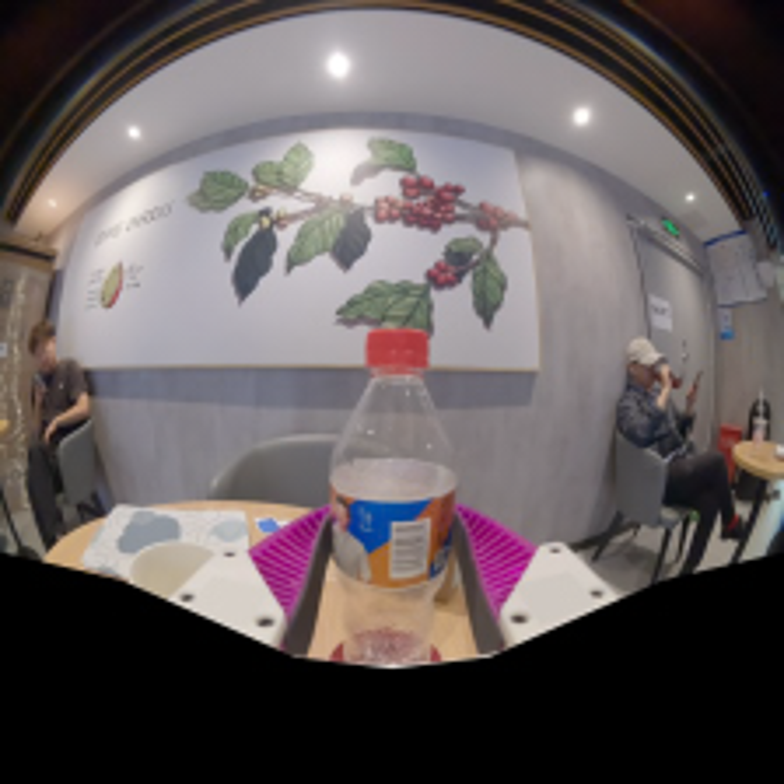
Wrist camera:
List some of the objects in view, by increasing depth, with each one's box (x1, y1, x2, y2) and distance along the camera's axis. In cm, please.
round wooden table: [46, 500, 476, 662], 19.9 cm
gray chair: [206, 434, 336, 508], 105.7 cm
coffee plant wall picture: [60, 130, 539, 371], 112.1 cm
white cap: [626, 336, 665, 368], 119.8 cm

